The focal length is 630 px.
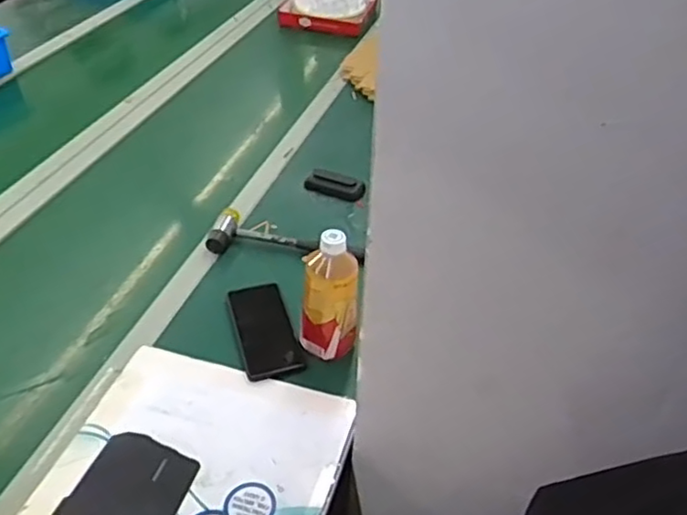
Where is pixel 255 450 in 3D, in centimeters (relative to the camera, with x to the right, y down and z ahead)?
(-10.3, 22.6, 74.1)

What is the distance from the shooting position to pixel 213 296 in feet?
3.036

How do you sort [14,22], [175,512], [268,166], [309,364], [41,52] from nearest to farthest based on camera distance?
1. [175,512]
2. [309,364]
3. [268,166]
4. [41,52]
5. [14,22]

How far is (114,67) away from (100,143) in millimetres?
1049

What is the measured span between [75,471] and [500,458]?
1.564ft

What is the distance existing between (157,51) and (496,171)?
2163 mm

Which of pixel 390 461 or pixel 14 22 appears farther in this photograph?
pixel 14 22

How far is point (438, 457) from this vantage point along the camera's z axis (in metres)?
0.732

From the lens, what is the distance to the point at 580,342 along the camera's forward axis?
23.15 inches

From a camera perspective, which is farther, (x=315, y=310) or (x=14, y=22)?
(x=14, y=22)

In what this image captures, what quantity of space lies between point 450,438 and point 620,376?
208 millimetres

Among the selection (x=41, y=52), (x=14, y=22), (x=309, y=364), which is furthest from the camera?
(x=14, y=22)

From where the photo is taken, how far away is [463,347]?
0.659m

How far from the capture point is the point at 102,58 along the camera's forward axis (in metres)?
2.216

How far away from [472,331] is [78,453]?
472 millimetres

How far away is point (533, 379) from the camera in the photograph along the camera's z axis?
25.15 inches

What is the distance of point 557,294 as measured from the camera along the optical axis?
1.884 feet

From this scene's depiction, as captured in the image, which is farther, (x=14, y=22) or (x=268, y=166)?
(x=14, y=22)

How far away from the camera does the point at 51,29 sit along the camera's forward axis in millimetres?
1733

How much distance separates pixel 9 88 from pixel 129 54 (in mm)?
868

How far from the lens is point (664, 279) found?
496 millimetres

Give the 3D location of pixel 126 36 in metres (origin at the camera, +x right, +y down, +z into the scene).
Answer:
(-0.757, -0.770, 2.244)

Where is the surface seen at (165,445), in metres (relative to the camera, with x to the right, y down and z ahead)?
(-0.208, 0.220, 0.747)
